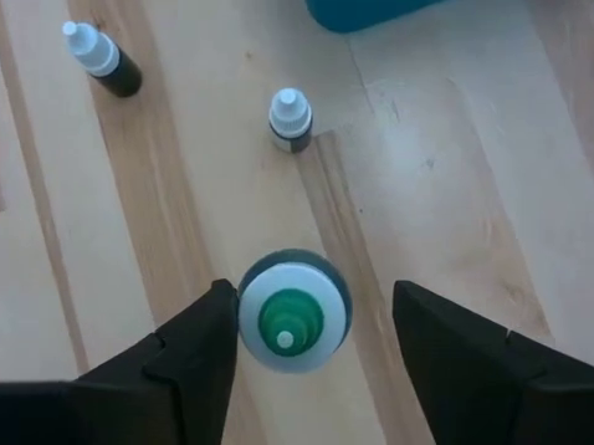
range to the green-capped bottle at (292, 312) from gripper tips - 1.4 cm
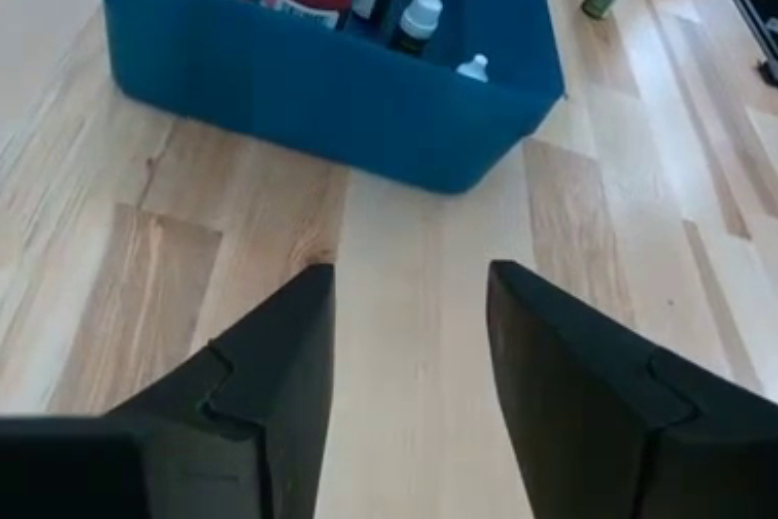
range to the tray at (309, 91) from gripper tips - 16.9 cm
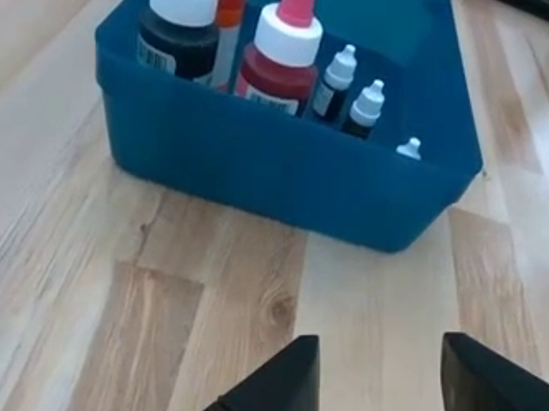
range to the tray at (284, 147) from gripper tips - 16.2 cm
